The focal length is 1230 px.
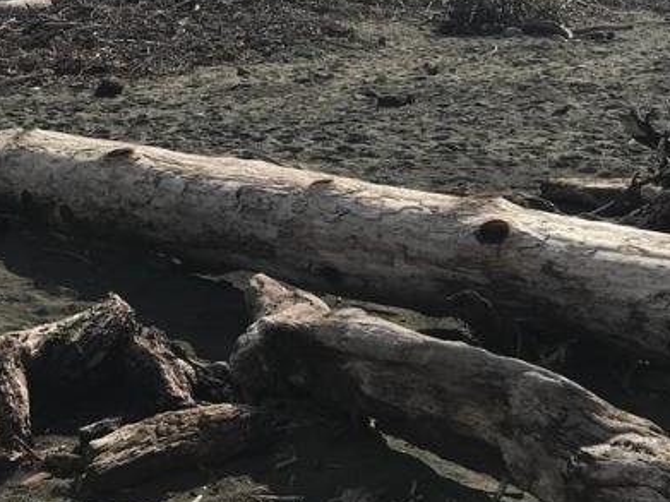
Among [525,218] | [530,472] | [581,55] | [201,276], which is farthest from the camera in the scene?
[581,55]

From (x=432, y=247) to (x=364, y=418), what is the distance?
88cm

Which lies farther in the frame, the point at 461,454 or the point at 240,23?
the point at 240,23

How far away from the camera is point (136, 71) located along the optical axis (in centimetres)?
1087

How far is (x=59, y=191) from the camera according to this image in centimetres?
606

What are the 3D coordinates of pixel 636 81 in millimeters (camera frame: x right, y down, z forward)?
(2572, -1459, 10629)

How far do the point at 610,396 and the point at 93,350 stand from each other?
181 centimetres

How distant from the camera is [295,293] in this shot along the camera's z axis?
4589 millimetres

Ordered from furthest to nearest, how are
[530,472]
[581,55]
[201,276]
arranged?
[581,55]
[201,276]
[530,472]

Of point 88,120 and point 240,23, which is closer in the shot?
point 88,120

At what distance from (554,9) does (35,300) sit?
9.76 m

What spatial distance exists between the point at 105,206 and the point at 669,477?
134 inches

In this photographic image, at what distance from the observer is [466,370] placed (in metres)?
3.77

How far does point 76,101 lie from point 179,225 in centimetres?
439

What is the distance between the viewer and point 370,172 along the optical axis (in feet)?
24.5

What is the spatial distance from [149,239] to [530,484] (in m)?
2.72

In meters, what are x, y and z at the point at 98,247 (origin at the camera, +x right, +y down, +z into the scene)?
(-1.17, -0.02, 6.02)

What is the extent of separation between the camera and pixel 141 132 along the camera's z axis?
8.51 meters

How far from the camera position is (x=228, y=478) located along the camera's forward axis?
3.84 meters

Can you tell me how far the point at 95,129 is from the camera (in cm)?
866

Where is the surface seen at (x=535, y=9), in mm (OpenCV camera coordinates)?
(2240, -2714, 13815)

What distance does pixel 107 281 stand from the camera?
5600mm

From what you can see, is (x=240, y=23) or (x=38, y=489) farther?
(x=240, y=23)
